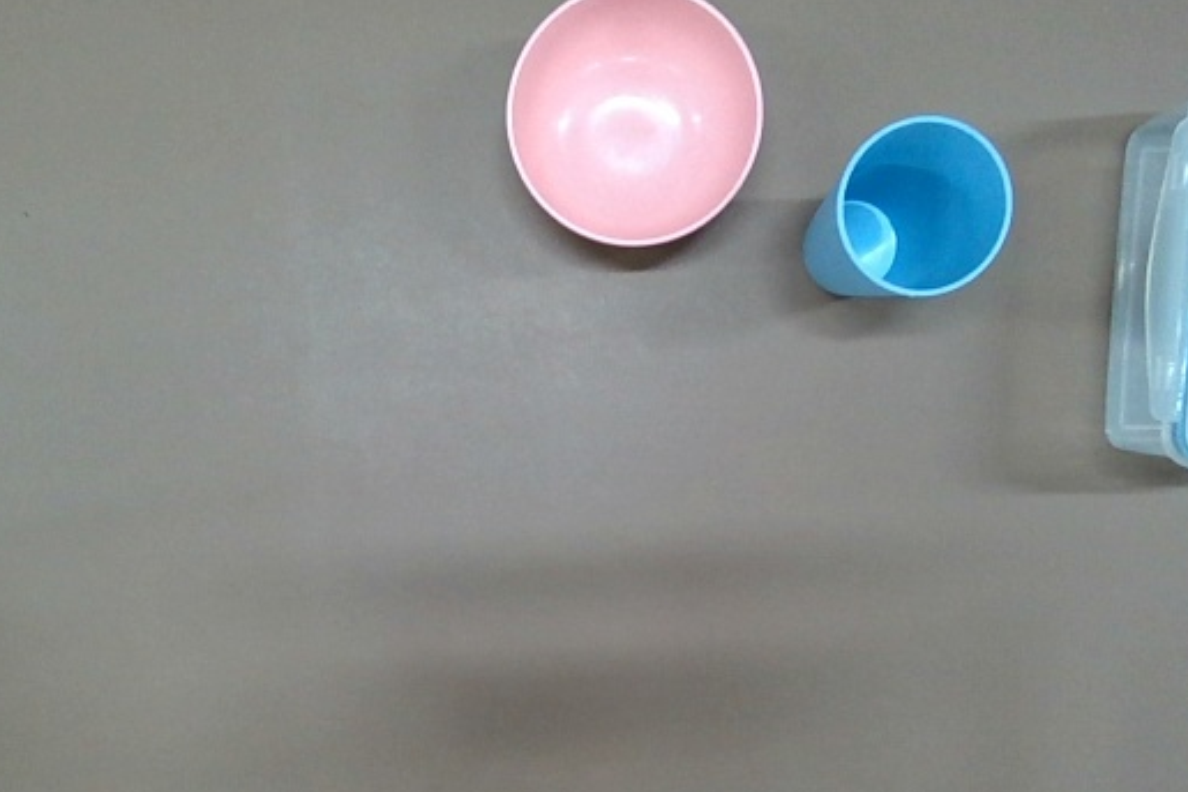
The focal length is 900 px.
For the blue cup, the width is 0.088m.
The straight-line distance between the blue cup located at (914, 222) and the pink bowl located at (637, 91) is 0.173m.
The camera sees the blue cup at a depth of 0.498m.
